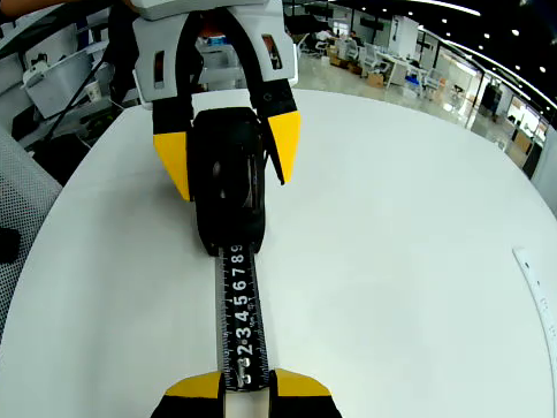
Input: What's the depth to the spot at 409,363 (centimetres)? Tell me briefly.
Output: The range from the camera to the spot at 409,363 is 11.8 cm.
Input: Which one is more in the foreground, the spot at 306,53 or the blade @ 241,310? Tell me briefly.
Output: Between the spot at 306,53 and the blade @ 241,310, the lens is nearest to the blade @ 241,310.
Input: distance from camera to the spot at 333,232 (centimetres)? Tell me briefly.
Output: Relative to the camera, the spot at 333,232 sits at a depth of 18.9 cm.
Input: From this vantage point, how far off is the spot at 135,207 (centimetres)? Tell me briefly.
Output: From the viewpoint of this photo, the spot at 135,207 is 19.9 cm away.
Input: Need depth of the spot at 139,362 from the camera. Use centimetres. Tell me briefly.
Output: The camera is separated from the spot at 139,362 by 10.6 cm.
